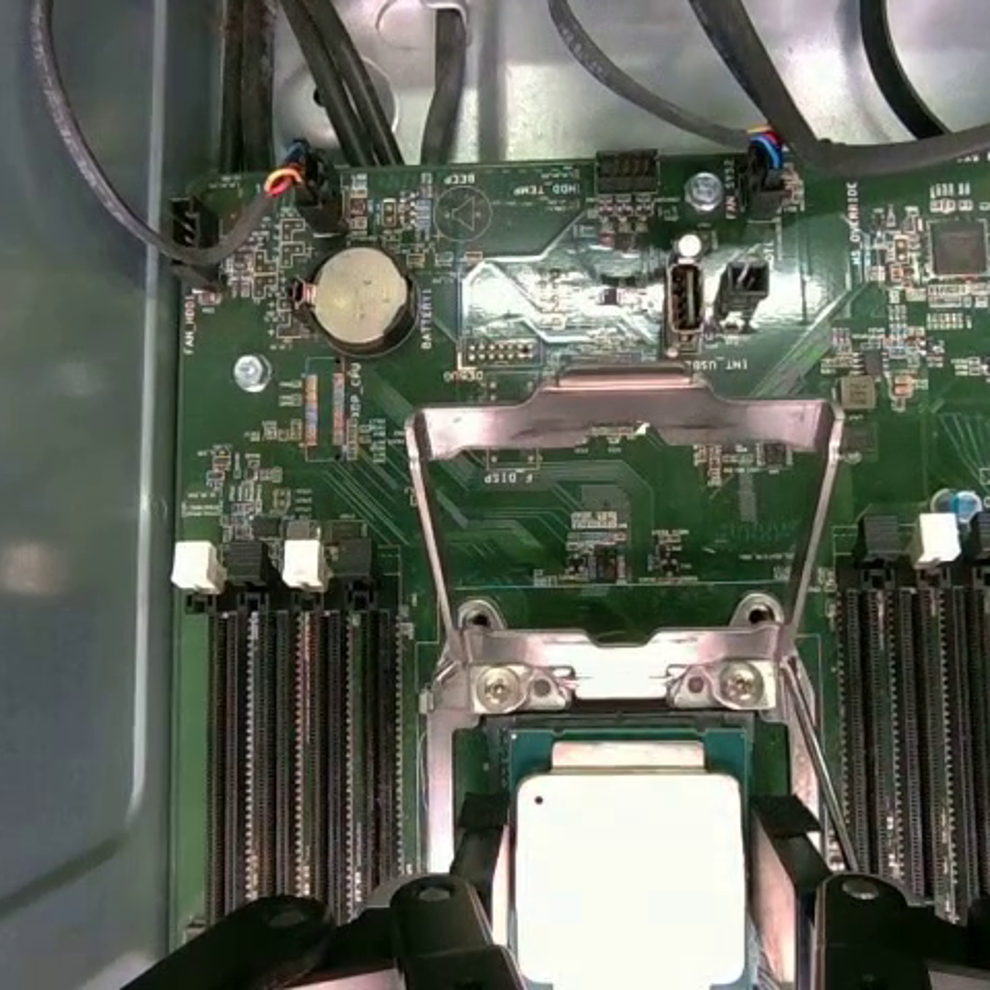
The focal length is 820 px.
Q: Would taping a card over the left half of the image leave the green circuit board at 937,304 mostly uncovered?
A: yes
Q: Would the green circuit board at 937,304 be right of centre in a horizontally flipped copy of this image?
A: no
